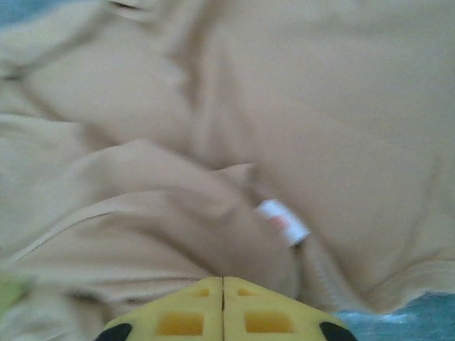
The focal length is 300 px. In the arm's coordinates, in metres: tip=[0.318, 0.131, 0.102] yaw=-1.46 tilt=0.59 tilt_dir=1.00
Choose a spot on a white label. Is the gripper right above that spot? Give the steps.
White label: at (277, 212)
Where the gripper would land: (288, 233)
Error right in the image ≈ -0.007 m
Error up in the image ≈ 0.010 m
Image right, in the arm's axes = (cos(yaw), sin(yaw)) = (cos(-1.46), sin(-1.46)) = (0.111, -0.994)
Image up, in the arm's axes = (-sin(yaw), cos(yaw)) = (0.994, 0.111)
Move = error right × image right + error up × image up = -0.007 × (0.111, -0.994) + 0.010 × (0.994, 0.111) = (0.009, 0.008) m
New position = tip + move = (0.318, 0.131) + (0.009, 0.008) = (0.327, 0.139) m
Length of the move = √(0.009² + 0.008²) = 0.012 m
Lined up (within 0.02 m)? 0.012 < 0.02, so yes
